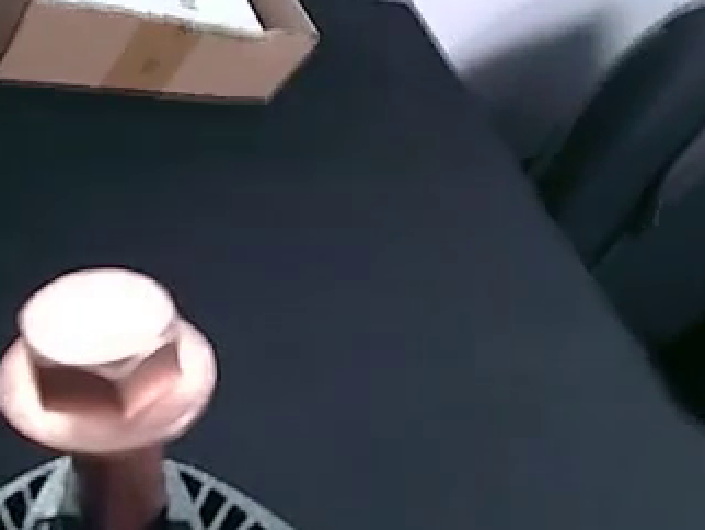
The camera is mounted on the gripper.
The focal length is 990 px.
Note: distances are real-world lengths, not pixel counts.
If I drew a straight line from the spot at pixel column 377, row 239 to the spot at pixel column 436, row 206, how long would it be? 68 millimetres.
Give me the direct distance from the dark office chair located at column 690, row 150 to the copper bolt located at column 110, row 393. 904 millimetres.
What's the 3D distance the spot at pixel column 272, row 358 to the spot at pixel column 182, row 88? 162 millimetres.
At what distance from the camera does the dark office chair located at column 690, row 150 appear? 940 millimetres.
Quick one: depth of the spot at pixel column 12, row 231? 405 millimetres.
